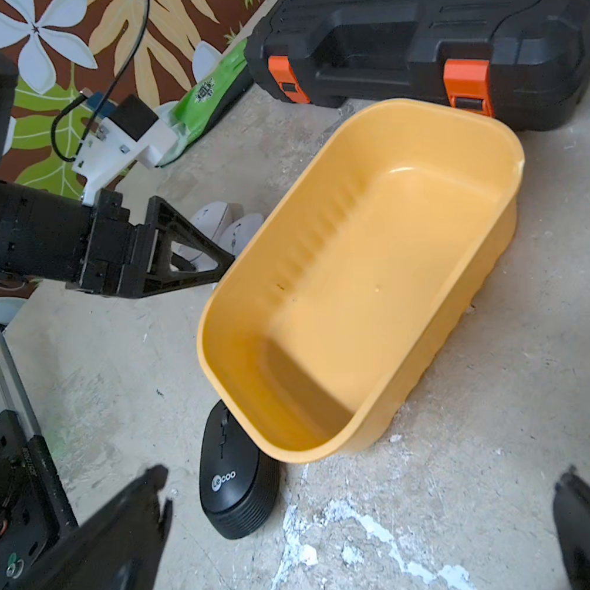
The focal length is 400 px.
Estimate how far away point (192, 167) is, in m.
0.54
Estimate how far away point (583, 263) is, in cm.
26.2
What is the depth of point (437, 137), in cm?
32.0
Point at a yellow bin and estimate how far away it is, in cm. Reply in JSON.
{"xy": [337, 306], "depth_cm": 33.6}
